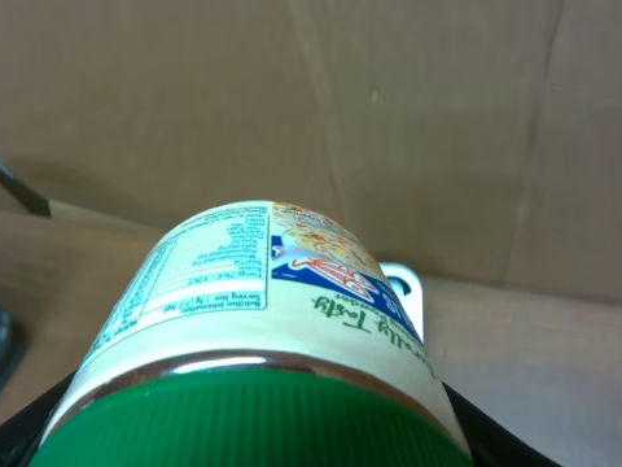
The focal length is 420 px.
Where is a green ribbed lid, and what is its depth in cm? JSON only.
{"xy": [254, 417], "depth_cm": 5.2}
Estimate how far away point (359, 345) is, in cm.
6.5
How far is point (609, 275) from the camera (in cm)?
33.2
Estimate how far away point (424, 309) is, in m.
0.417
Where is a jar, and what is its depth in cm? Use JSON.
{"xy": [257, 367], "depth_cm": 5.7}
